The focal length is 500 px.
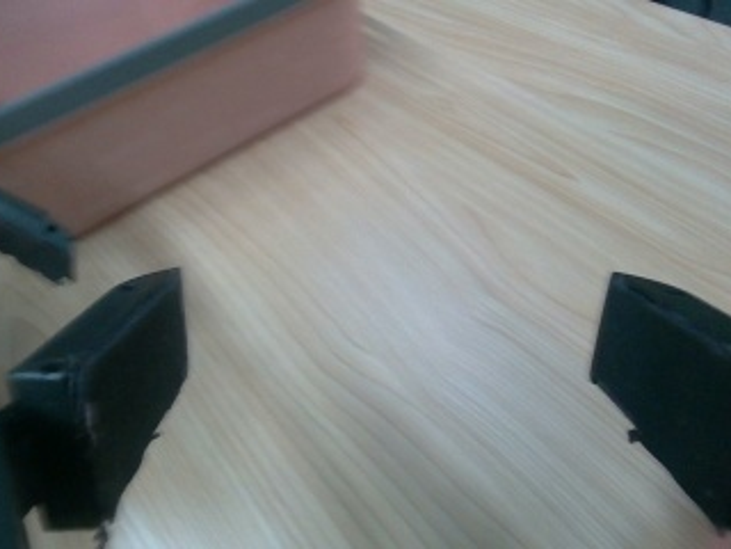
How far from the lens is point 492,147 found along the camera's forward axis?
29.7 cm

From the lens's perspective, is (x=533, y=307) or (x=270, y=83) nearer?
(x=533, y=307)

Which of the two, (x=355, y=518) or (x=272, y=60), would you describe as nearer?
(x=355, y=518)

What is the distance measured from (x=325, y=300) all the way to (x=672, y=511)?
0.522ft

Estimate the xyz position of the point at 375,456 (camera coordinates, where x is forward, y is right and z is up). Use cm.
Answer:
(19.8, 0.4, -7.2)

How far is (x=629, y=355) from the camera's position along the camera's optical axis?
0.087m

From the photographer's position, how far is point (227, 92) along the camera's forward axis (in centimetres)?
27.8

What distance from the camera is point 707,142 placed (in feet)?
0.935

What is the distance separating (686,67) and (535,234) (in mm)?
177

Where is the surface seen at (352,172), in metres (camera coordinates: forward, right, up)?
(0.294, -0.008, 0.060)

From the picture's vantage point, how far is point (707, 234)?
248 millimetres

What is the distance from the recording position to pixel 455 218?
0.267 meters

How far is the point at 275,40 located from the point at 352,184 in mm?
91

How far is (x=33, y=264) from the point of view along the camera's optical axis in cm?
16.7

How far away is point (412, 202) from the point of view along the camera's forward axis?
10.87 inches

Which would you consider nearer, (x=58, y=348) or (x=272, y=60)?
(x=58, y=348)

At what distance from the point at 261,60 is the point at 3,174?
0.145m
